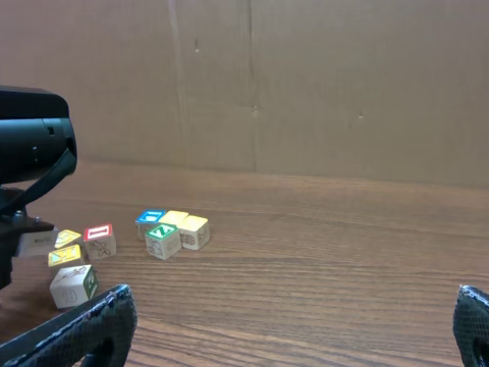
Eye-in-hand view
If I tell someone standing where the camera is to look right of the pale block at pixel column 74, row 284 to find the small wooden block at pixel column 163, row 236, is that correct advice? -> Yes
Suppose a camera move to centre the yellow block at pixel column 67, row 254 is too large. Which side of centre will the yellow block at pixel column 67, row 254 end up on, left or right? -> Right
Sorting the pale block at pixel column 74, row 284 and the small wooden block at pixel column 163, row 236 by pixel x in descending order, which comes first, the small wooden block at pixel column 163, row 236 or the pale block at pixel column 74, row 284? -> The small wooden block
